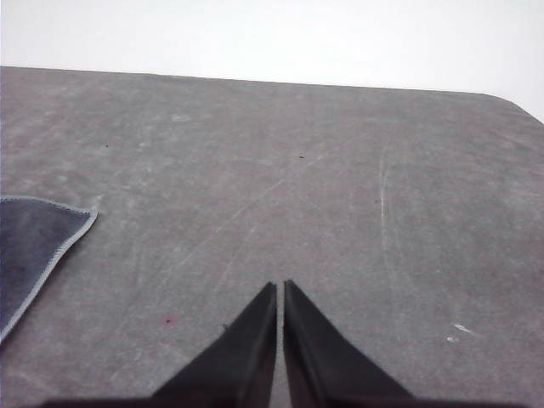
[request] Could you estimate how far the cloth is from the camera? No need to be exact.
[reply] About 29 centimetres from the camera.
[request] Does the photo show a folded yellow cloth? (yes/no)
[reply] no
